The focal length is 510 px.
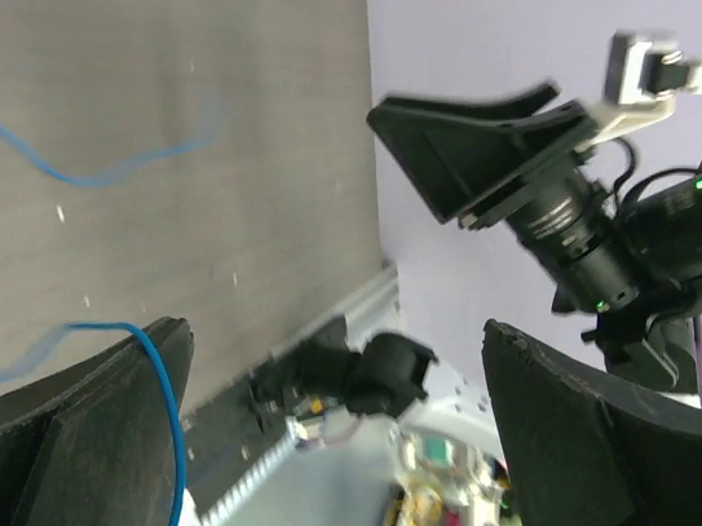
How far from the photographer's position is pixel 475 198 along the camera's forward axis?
0.297 m

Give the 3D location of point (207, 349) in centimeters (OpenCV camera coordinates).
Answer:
(-13.0, 7.9, 45.9)

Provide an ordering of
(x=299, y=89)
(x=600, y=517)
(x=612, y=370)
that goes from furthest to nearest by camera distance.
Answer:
(x=299, y=89), (x=612, y=370), (x=600, y=517)

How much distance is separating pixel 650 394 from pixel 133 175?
0.371 metres

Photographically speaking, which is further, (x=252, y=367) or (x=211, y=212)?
(x=252, y=367)

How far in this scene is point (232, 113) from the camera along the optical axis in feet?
1.549

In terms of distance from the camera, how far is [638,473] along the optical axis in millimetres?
70

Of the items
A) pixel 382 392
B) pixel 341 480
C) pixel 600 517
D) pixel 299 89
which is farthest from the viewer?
pixel 341 480

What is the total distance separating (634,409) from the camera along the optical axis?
0.078m

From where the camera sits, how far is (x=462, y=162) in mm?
294

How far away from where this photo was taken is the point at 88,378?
0.093 metres

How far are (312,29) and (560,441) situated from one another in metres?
0.590

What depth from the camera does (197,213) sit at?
43.9 centimetres

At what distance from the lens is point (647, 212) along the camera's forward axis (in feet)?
1.001

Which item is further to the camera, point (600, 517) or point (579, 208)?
point (579, 208)

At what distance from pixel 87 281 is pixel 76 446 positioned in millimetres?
297

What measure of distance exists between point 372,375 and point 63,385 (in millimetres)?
446

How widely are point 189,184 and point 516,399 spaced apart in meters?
0.369

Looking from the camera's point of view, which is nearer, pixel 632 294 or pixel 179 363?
pixel 179 363

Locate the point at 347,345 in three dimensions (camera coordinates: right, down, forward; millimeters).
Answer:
(-6, 116, 713)

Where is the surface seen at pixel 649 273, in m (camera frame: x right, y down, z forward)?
(0.186, 0.006, 0.316)

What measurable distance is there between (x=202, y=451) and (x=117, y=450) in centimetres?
39.5

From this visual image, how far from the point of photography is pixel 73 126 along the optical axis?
0.330m
